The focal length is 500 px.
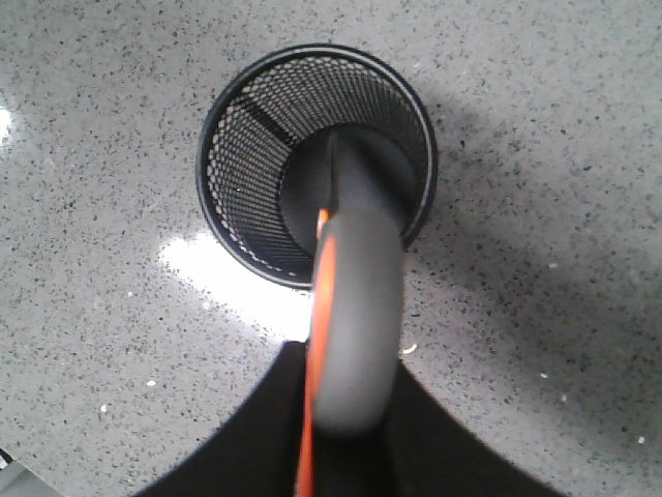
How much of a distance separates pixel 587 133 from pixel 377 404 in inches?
9.53

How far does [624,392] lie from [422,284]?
0.110 m

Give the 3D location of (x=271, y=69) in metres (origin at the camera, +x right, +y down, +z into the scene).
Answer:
(-0.024, -0.063, 0.192)

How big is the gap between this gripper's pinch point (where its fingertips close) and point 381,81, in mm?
116

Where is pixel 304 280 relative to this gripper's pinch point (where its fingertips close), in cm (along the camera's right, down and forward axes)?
(-1.2, -1.6, 6.7)

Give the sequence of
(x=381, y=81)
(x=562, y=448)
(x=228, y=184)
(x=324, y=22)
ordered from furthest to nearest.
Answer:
(x=324, y=22), (x=562, y=448), (x=228, y=184), (x=381, y=81)

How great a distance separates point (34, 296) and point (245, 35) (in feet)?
0.654

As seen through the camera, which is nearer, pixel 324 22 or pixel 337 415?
pixel 337 415

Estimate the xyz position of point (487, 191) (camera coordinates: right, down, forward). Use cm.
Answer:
(8.0, -2.5, 26.7)

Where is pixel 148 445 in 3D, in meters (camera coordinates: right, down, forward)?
(-0.106, 0.118, 0.291)

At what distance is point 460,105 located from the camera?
0.892ft

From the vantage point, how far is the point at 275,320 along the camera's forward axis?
0.927 feet

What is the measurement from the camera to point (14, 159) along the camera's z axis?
1.029ft

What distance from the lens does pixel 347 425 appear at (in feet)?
0.220

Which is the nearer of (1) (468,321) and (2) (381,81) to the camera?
(2) (381,81)

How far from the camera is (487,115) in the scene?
26.9 cm

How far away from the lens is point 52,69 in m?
0.313

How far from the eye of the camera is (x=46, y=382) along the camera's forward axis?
0.995 feet

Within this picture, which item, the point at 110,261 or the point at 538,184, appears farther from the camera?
the point at 110,261

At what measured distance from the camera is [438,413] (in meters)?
0.081

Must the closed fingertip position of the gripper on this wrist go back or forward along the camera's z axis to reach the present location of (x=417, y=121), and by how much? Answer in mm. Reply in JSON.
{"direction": "forward", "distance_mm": 64}

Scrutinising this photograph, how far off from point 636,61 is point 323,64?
0.172 m

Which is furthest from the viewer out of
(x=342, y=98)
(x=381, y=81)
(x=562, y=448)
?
(x=562, y=448)

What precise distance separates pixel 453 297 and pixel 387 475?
0.676 ft

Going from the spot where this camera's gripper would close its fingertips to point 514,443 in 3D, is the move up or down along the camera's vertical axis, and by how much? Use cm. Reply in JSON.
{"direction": "down", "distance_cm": 7.3}

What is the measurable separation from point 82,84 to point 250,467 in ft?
1.004

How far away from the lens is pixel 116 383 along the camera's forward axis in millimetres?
296
